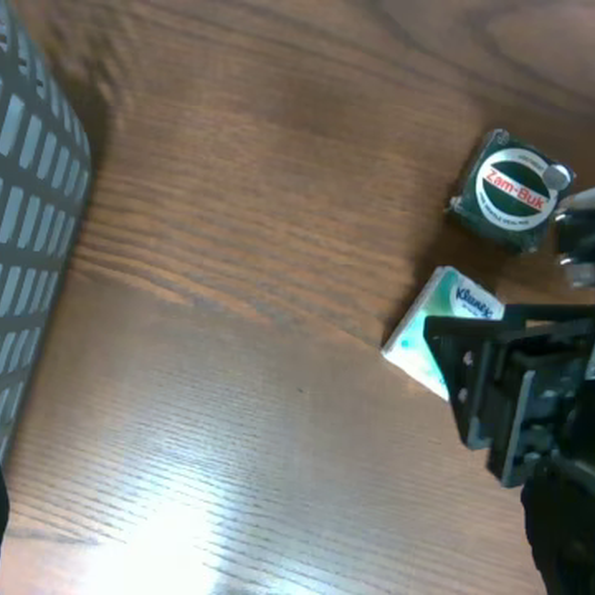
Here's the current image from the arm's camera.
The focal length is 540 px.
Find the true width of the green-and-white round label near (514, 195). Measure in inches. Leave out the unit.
1.8
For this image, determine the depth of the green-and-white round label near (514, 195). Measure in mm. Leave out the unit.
359
